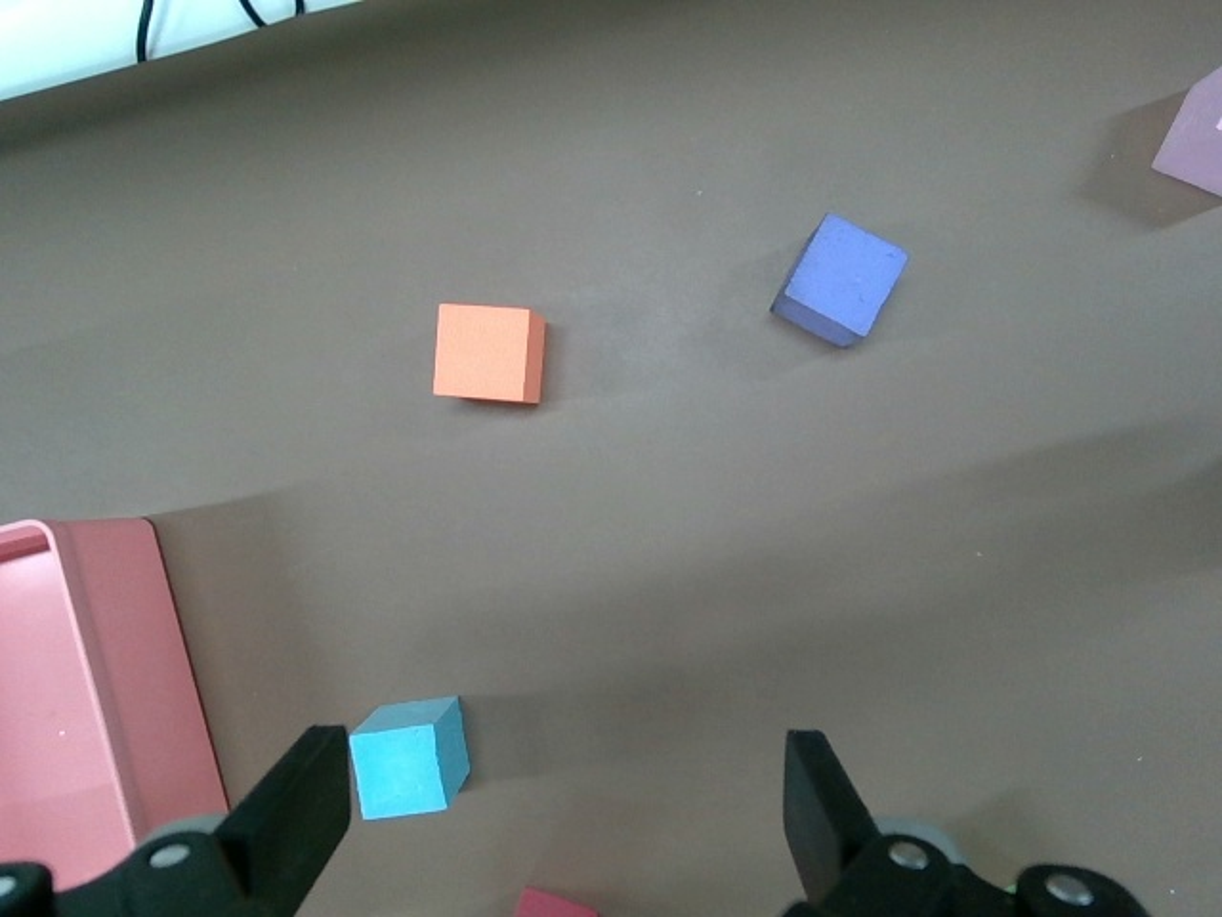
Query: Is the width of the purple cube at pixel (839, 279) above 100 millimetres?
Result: nope
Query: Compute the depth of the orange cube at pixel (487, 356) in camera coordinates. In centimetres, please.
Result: Depth: 47.9 centimetres.
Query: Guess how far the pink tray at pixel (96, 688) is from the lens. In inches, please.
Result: Somewhere near 18.3 inches.
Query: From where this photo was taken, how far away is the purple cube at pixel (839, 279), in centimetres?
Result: Approximately 46.4 centimetres.
